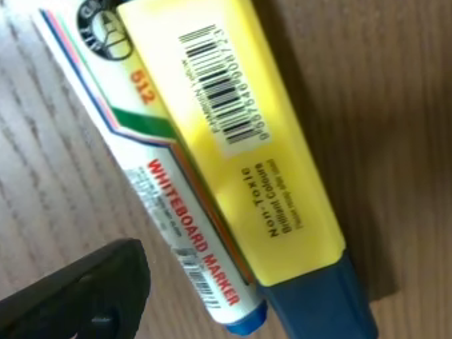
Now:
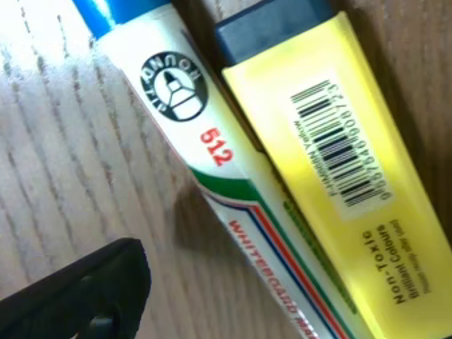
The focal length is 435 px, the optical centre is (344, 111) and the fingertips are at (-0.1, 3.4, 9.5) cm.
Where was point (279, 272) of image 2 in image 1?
[194, 211]
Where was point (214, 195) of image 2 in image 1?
[132, 133]
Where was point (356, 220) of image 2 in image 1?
[236, 157]
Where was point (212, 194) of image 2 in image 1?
[131, 132]
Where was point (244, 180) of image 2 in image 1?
[164, 119]
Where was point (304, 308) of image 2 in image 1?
[214, 246]
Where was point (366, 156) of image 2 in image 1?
[247, 98]
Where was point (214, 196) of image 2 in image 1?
[132, 134]
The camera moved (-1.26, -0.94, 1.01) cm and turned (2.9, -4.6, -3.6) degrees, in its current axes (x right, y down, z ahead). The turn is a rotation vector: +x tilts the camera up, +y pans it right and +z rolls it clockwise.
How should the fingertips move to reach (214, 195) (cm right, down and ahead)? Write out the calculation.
Same point in image 1: (132, 133)
Lens distortion: small
Corrected for the turn = (132, 133) rotated by (-2.9, 4.6, 3.6) degrees = (172, 142)
Disparity in y = 142 - 195 = -53 px
Pixels from centre = 142 - 111 = 31 px
Depth = (focal length * move down - pixels from centre * move ahead) / disparity = (435 * (-0.94) - 31 * 1.01) / (-53) = (-408.9 - 31.31) / (-53) = -440.21 / (-53) = 8.3 cm
Right of the camera = (x - centre x) * depth / focal length = (214 - 344) * 8.3 / 435 = -2.5 cm
Down from the camera = (y - centre y) * depth / focal length = (195 - 111) * 8.3 / 435 = 1.6 cm
From the fingertips = (right, down, depth) - fingertips = (-2.5, 1.6, 8.3) - (-0.1, 3.4, 9.5) = (-2.4, -1.8, -1.2) cm
Between the fingers? no
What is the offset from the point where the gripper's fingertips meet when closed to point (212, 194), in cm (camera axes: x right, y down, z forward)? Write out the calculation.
Same point in image 1: (131, 132)
Lens distortion: small
Corrected for the turn = (131, 132) rotated by (-2.9, 4.6, 3.6) degrees = (171, 141)
Disparity in y = 141 - 194 = -53 px
Pixels from centre = 141 - 111 = 30 px
Depth = (focal length * move down - pixels from centre * move ahead) / disparity = (435 * (-0.94) - 30 * 1.01) / (-53) = (-408.9 - 30.3) / (-53) = -439.2 / (-53) = 8.3 cm
Right of the camera = (x - centre x) * depth / focal length = (212 - 344) * 8.3 / 435 = -2.5 cm
Down from the camera = (y - centre y) * depth / focal length = (194 - 111) * 8.3 / 435 = 1.6 cm
From the fingertips = (right, down, depth) - fingertips = (-2.5, 1.6, 8.3) - (-0.1, 3.4, 9.5) = (-2.4, -1.8, -1.2) cm
Between the fingers? no
